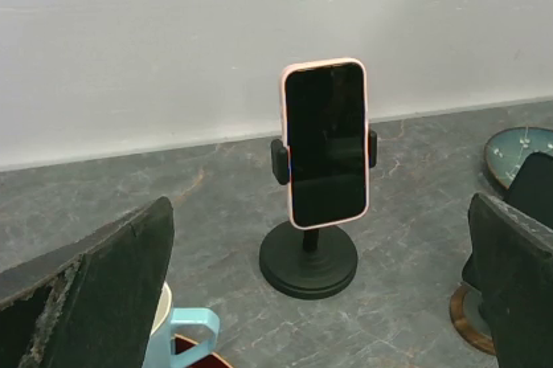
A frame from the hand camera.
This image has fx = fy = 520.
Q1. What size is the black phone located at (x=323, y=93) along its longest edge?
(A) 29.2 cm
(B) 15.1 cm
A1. (B) 15.1 cm

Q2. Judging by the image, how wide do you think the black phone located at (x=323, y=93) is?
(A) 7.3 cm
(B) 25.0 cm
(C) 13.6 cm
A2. (A) 7.3 cm

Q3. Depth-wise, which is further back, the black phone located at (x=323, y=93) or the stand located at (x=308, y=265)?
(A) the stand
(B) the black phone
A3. (A) the stand

